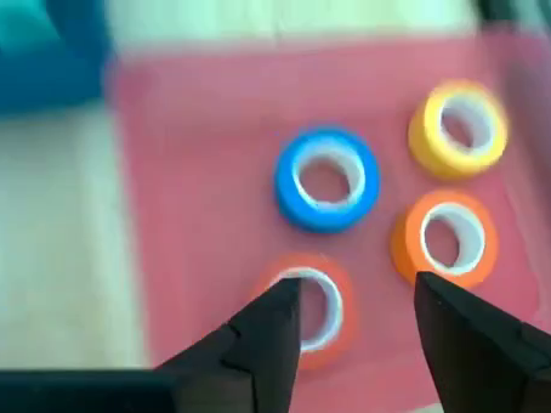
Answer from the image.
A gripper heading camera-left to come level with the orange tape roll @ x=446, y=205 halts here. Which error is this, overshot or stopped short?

overshot

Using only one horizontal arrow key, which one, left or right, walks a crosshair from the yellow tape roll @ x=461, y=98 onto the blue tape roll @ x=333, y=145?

left

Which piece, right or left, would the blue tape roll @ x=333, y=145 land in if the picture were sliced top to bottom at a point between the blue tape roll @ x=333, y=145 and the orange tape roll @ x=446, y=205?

left

